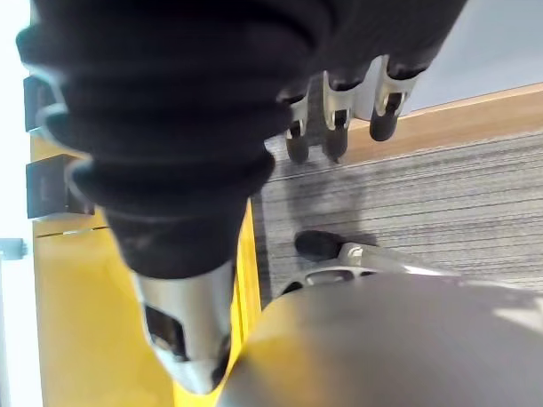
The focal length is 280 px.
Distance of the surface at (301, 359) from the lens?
about 3.8 in

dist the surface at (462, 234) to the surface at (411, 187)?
about 5.1 in

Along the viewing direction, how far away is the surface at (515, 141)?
about 21.3 in

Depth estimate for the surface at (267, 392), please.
about 3.3 in

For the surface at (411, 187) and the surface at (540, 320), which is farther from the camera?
the surface at (411, 187)

